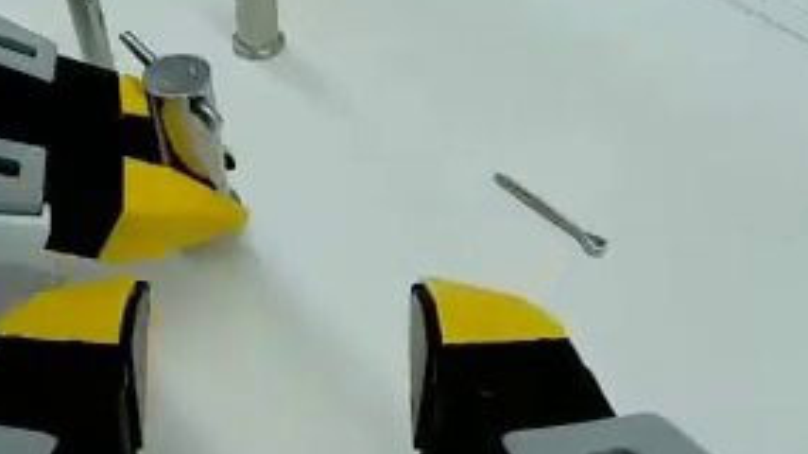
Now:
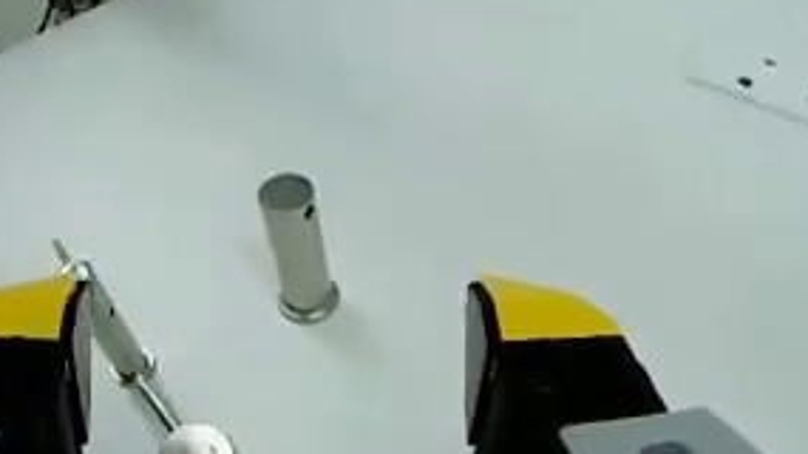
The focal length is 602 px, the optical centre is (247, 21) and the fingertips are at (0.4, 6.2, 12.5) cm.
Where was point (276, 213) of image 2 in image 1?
out of view
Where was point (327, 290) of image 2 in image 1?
[275, 36]
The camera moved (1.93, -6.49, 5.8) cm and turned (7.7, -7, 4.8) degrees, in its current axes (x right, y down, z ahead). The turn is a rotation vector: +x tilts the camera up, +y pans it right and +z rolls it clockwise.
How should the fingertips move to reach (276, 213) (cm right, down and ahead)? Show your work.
Same point in image 1: out of view, so can't triangulate
Depth by eye ≈ 19.4 cm
Right of the camera ≈ 1.0 cm
Down from the camera ≈ 6.4 cm
From the fingertips = (right, down, depth) - fingertips = (1.0, 6.4, 19.4) - (0.4, 6.2, 12.5) = (0.6, 0.2, 6.9) cm
Between the fingers? no
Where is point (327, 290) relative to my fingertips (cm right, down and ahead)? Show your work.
Same point in image 1: (275, 36)
Lens distortion: too large to triangulate
Depth by eye ≈ 21.6 cm
Right of the camera ≈ 3.1 cm
Down from the camera ≈ 10.5 cm
From the fingertips = (right, down, depth) - fingertips = (3.1, 10.5, 21.6) - (0.4, 6.2, 12.5) = (2.7, 4.3, 9.1) cm
Between the fingers? no
